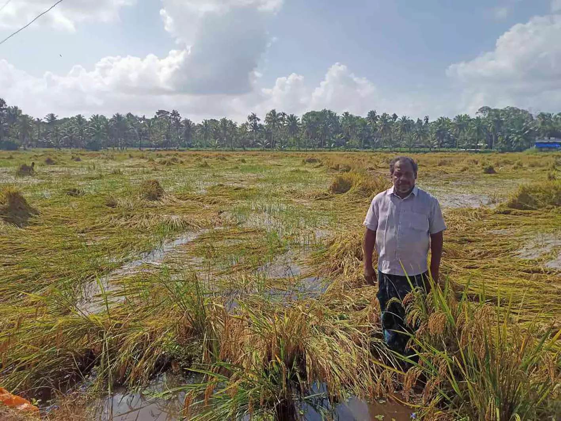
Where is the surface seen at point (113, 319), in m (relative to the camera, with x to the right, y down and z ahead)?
(-1.39, 0.90, 2.88)

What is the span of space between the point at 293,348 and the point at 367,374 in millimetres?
562

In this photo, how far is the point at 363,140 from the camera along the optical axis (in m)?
78.1

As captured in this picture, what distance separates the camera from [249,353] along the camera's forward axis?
7.39ft

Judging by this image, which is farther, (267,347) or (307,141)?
(307,141)

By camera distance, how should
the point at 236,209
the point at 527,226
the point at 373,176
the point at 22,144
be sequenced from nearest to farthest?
the point at 527,226 < the point at 236,209 < the point at 373,176 < the point at 22,144

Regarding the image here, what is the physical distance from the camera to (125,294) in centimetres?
368

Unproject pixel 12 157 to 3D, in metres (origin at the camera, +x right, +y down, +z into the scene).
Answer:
(-25.51, -5.09, 33.12)

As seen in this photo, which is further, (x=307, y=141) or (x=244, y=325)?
(x=307, y=141)

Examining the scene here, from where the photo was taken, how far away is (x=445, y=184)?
14328mm

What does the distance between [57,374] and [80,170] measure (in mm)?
20781

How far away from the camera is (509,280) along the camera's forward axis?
3.90 metres

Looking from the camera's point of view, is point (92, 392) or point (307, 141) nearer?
point (92, 392)

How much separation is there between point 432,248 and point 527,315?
1.54 metres

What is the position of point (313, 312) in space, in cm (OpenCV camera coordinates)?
(30, 92, 315)

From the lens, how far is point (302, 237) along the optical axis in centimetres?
632

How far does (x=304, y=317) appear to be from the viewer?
2.41 meters

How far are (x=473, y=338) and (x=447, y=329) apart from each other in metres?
0.14

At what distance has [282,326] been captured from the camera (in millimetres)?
2312

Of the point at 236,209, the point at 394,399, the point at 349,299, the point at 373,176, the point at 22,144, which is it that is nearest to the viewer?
the point at 394,399

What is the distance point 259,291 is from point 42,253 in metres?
3.49

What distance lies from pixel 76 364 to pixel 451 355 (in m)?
2.56

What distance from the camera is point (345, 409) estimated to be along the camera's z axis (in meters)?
2.21
